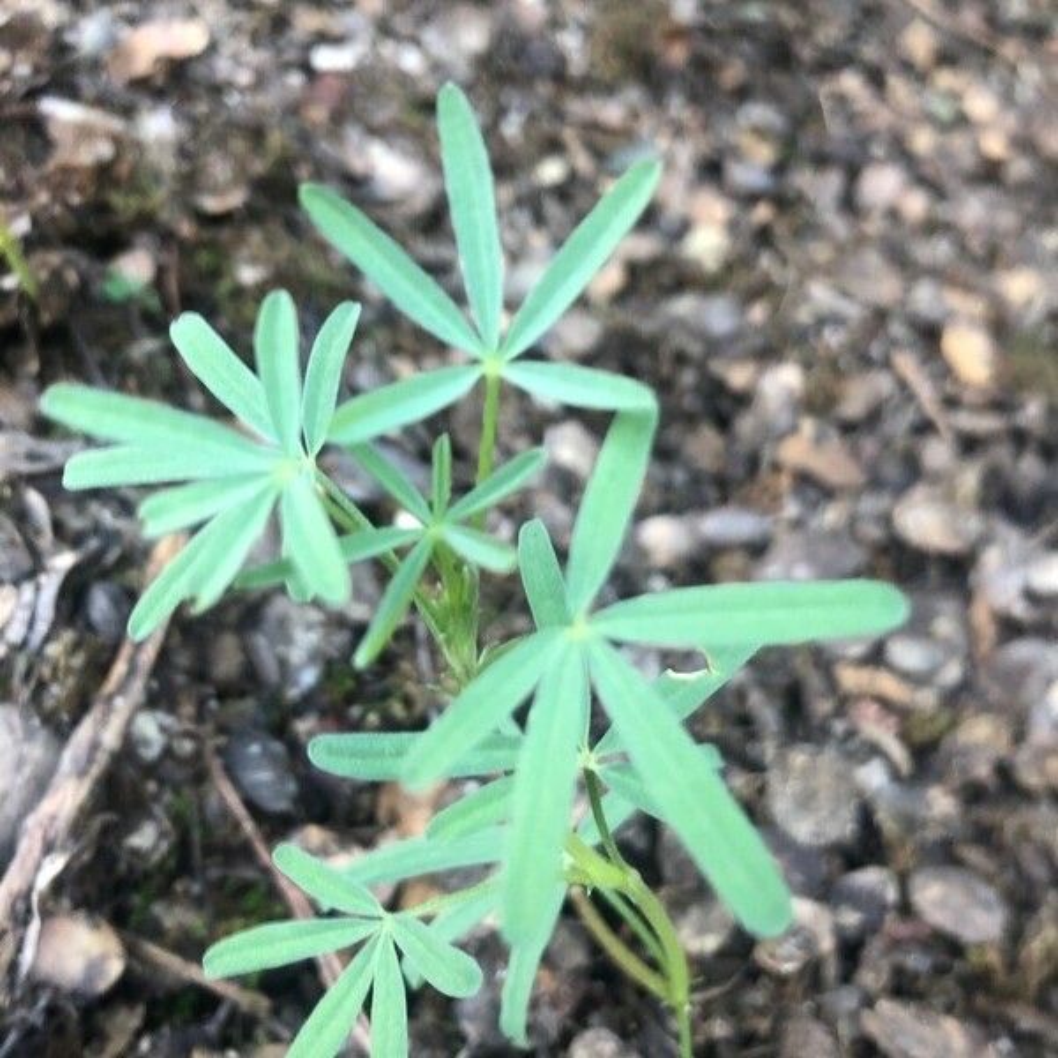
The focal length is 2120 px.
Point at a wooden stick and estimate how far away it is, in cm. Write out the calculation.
Pixel: (281, 880)
Edges: (207, 746), (369, 1053)
Span in pixels = √((369 − 207)² + (1053 − 746)²) = 347 px
Actual span ≈ 3.8 cm
Distance from the camera = focal length × actual span / span in pixels = 2120 × 3.8 / 347 = 23.2 cm
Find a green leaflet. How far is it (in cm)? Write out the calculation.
Pixel: (755, 612)
Edges: (593, 623), (907, 605)
Span in pixels = √((907 − 593)² + (623 − 605)²) = 315 px
Actual span ≈ 2.4 cm
Distance from the camera = focal length × actual span / span in pixels = 2120 × 2.4 / 315 = 16.2 cm
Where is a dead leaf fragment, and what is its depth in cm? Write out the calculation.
Pixel: (157, 46)
Edges: (108, 67), (208, 27)
Span in pixels = √((208 − 108)² + (67 − 27)²) = 108 px
Actual span ≈ 1.5 cm
Distance from the camera = focal length × actual span / span in pixels = 2120 × 1.5 / 108 = 29.4 cm
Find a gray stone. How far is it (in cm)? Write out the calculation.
Pixel: (958, 903)
Edges: (910, 879), (1004, 928)
Span in pixels = √((1004 − 910)² + (928 − 879)²) = 106 px
Actual span ≈ 1.2 cm
Distance from the camera = focal length × actual span / span in pixels = 2120 × 1.2 / 106 = 24.0 cm
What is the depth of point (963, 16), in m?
0.348
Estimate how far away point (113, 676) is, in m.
0.238
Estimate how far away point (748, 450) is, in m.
0.287
